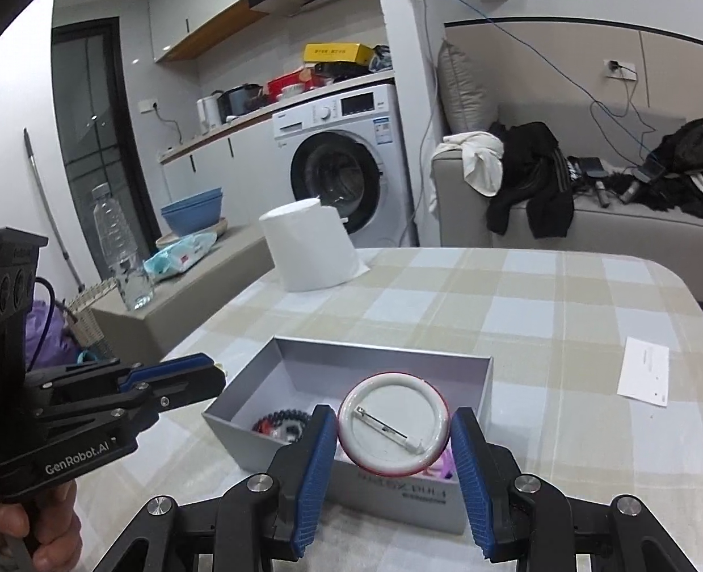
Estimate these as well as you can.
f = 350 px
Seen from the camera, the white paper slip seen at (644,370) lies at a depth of 224 millimetres.
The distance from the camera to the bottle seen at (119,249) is 489 millimetres.
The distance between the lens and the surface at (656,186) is 821 millimetres.
